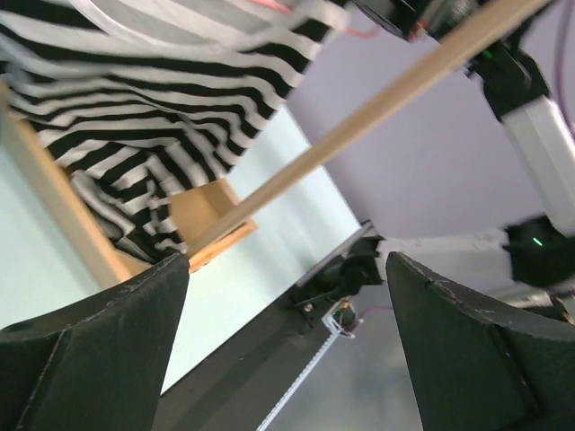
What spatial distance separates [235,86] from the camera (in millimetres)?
382

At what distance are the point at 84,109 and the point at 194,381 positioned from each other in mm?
358

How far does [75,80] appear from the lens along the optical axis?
0.34 meters

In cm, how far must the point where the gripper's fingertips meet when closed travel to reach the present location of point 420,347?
6.2

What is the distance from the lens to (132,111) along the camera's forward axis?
424 millimetres

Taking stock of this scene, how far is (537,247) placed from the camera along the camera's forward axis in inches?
17.90

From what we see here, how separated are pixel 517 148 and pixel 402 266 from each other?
0.39 m

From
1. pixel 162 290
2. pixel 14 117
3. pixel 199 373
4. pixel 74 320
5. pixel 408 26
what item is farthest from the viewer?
pixel 199 373

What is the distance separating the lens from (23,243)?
38.9 centimetres

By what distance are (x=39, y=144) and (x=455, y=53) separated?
16.95 inches

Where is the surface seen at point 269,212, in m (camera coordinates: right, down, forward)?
(-0.042, -0.012, 0.691)

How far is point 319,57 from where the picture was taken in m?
0.89

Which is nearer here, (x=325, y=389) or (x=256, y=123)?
(x=256, y=123)

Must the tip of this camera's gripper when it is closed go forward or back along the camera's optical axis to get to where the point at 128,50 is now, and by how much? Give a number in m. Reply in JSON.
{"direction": "forward", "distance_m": 0.159}

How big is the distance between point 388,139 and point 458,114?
0.540 ft

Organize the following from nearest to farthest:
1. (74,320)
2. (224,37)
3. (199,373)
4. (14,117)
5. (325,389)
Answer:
(74,320), (224,37), (14,117), (199,373), (325,389)

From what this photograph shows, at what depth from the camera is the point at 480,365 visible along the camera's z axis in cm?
7.7

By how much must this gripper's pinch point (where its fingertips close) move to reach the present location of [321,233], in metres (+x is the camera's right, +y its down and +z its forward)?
(0.070, 0.015, 0.632)

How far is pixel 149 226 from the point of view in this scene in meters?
0.47

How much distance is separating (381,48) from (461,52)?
645 mm

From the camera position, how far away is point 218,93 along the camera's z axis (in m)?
0.39

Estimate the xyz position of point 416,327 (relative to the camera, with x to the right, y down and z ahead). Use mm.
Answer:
(41, 36, 115)

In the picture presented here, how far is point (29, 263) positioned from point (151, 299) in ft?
1.21

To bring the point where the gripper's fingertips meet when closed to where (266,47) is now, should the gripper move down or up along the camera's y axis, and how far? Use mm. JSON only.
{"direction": "up", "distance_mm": 184}

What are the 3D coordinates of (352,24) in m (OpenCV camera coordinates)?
(0.147, -0.459, 0.825)

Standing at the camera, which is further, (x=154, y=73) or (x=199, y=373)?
(x=199, y=373)

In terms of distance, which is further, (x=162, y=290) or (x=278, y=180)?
(x=278, y=180)
